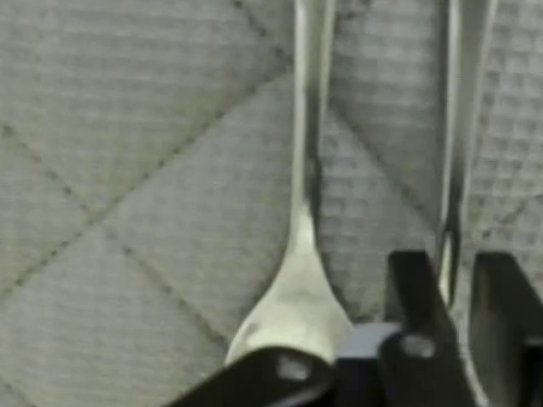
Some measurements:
Between pixel <168, 0> and the silvery spoon at <305, 85>, what's the distance in cm? -> Straight line: 2.9 cm.
Which is nearer in depth, pixel <502, 363> or the gray quilted mat at <88, 135>? -> Pixel <502, 363>, it seems.
Guess how far pixel <365, 316> is from the lens. Report lengths in cm. -> Looks like 19.0 cm.
How far away from the viewer does the silvery spoon at <305, 85> sit in cm? -> It's 16.1 cm away.
Which one is closer to the lens, pixel <168, 0> or pixel <514, 341>, in this image? -> pixel <514, 341>
distance camera pixel <424, 6>
Report lengths in cm. -> 15.8 cm from the camera.
